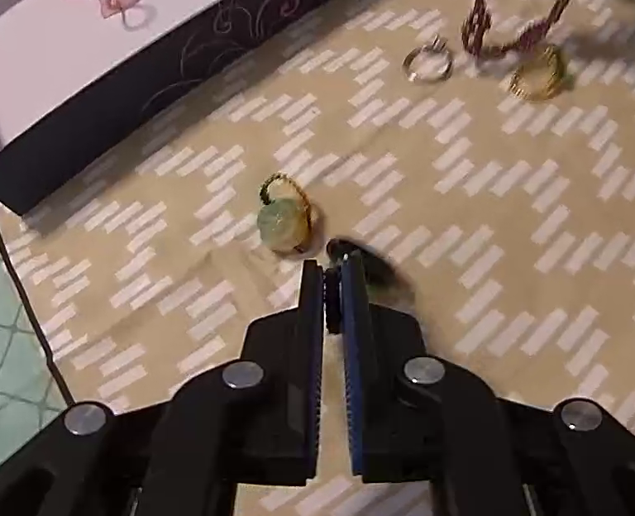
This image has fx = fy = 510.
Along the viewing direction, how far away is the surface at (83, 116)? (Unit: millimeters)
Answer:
171 mm
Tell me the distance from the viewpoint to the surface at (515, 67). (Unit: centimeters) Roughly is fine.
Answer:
18 cm
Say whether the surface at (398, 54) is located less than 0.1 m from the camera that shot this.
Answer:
no
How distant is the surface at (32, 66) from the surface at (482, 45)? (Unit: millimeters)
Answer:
222 mm
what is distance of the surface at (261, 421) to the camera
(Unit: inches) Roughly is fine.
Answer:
3 in
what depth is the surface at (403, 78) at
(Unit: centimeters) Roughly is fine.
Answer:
18 cm
